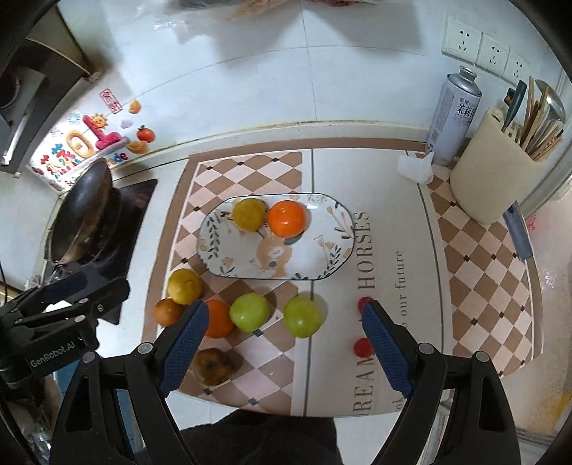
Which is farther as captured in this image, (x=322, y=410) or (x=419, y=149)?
(x=419, y=149)

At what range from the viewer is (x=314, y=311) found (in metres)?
0.29

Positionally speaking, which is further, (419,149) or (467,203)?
(419,149)

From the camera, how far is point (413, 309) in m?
0.30

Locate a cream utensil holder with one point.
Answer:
(490,179)

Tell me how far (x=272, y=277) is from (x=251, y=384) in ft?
0.60

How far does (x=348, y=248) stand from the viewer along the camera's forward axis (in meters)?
0.34

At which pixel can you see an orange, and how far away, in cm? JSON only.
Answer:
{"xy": [287, 218], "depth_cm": 34.5}

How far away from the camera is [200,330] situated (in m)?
0.10

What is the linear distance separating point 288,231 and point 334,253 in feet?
0.27

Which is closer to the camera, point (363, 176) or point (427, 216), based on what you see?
point (427, 216)

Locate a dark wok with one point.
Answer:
[84,211]

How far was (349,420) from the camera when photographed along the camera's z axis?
0.25 metres

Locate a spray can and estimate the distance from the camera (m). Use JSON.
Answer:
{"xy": [452, 118], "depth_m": 0.285}

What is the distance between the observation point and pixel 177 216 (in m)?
0.46

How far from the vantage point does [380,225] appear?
14.62 inches

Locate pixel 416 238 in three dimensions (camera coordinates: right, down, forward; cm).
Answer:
(23.9, -0.8, 34.8)

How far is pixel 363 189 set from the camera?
1.333 feet

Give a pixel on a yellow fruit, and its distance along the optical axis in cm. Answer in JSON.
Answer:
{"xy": [249, 214], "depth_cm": 36.2}

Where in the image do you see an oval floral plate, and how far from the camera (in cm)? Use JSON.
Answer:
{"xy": [322, 257], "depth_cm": 35.7}

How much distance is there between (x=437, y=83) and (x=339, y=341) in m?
0.54

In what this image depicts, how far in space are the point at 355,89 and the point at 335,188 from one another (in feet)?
0.72

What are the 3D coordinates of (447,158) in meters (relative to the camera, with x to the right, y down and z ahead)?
(0.373, -0.192, 0.375)
